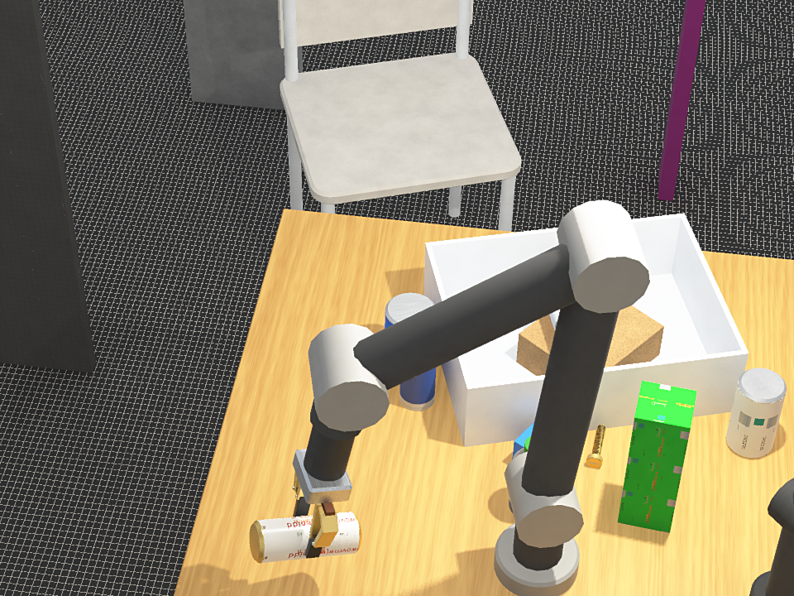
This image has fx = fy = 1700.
Q: Could you tell me how far apart the box at x=656, y=455 and the can at x=296, y=538 really are in meters?
A: 0.48 m.
Q: Could you tell me how far apart the point at x=686, y=250 and the bolt at x=595, y=454 really are in meters?
A: 0.39 m.
Q: Could you tell me how far apart the point at x=44, y=492 and the point at x=700, y=237 really are in meters?
A: 1.63 m.
Q: Could you tell me how far apart the point at x=632, y=555 and the point at x=108, y=60 really are in meters?
A: 2.65 m.
Q: Could you tell me how far apart the point at x=7, y=31 and the point at x=465, y=277 really are in meters?
A: 1.04 m.
Q: In this picture, how far from the camera is the box at x=656, y=455 in meters?
A: 2.19 m.
Q: Give the depth of the point at x=7, y=31 relative to the camera. [meters]
A: 3.06 m.
